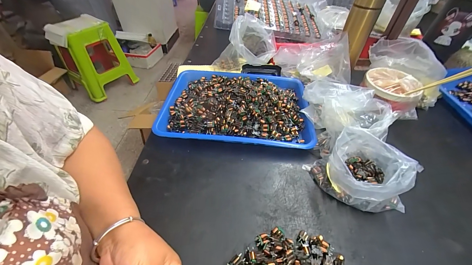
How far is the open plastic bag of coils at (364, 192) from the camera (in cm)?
33.6
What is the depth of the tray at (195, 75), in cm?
49.3
